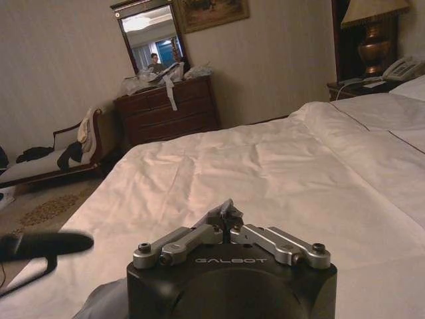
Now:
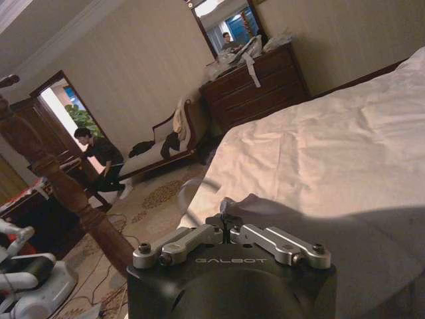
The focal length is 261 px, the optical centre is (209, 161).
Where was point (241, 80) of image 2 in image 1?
[159, 100]
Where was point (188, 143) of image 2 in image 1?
[92, 155]
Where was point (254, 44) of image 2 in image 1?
[175, 69]
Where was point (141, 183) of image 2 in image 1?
[26, 195]
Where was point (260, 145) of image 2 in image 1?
[160, 166]
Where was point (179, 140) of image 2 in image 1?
[82, 151]
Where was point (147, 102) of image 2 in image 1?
[51, 103]
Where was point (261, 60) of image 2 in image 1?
[181, 86]
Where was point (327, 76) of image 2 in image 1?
[238, 112]
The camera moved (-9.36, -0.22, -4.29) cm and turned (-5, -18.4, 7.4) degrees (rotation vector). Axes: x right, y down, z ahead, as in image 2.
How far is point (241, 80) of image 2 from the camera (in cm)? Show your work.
Match in image 1: (159, 100)
Lens distortion: small
Corrected for the turn = (159, 100) rotated by (5, 18.4, -7.4) degrees = (234, 78)
Parallax in x = 234 − 241 = -7 px, too small to triangulate
Depth ≈ 307.8 cm
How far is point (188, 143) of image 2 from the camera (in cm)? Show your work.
Match in image 1: (92, 155)
Lens distortion: small
Corrected for the turn = (92, 155) rotated by (5, 18.4, -7.4) degrees = (181, 142)
Parallax in x = 181 − 188 = -7 px, too small to triangulate
Depth ≈ 336.3 cm
